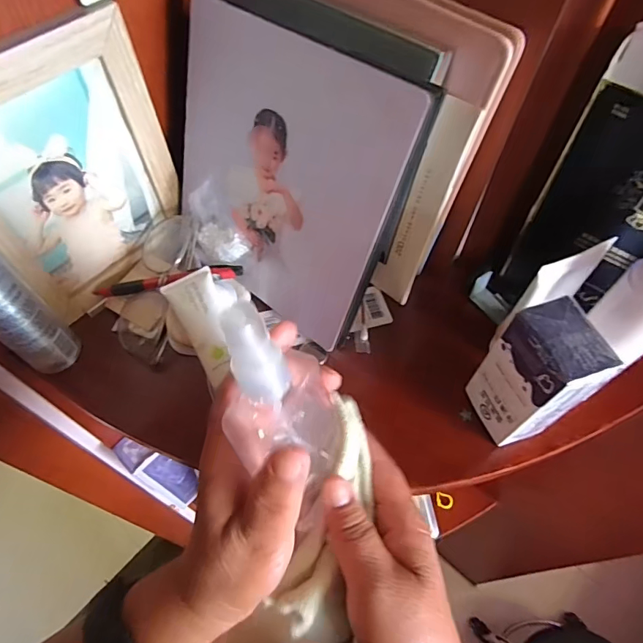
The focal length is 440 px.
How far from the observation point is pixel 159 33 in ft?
1.132

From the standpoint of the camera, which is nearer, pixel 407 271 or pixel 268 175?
pixel 268 175

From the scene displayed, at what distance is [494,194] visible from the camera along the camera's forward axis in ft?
1.210

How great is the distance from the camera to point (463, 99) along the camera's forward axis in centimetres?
29.1

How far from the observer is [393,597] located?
0.666ft

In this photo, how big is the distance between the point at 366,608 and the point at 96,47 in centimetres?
38.2

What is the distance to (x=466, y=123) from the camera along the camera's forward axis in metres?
0.293

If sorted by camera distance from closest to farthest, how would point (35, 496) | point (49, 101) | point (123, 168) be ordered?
point (49, 101), point (123, 168), point (35, 496)

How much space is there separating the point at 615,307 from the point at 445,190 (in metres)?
0.131

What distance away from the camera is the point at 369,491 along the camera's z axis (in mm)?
243

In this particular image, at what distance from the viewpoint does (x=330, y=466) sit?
239 mm

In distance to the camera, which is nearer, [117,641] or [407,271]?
[117,641]

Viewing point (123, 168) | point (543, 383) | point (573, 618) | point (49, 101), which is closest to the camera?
point (543, 383)

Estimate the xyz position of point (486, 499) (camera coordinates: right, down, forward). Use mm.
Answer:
(277, 306, 743)

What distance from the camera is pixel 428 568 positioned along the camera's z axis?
0.712 feet

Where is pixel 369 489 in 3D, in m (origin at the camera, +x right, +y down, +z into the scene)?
(0.026, 0.096, 0.244)

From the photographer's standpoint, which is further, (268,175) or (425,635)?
(268,175)

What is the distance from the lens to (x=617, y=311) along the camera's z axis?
27.4 cm

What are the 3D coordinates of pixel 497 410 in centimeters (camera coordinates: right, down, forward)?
(12.2, 6.4, 31.1)

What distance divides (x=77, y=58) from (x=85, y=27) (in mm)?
19

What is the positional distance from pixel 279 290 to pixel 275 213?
65 mm

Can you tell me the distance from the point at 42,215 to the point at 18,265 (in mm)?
45

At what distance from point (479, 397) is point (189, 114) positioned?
32.3 centimetres
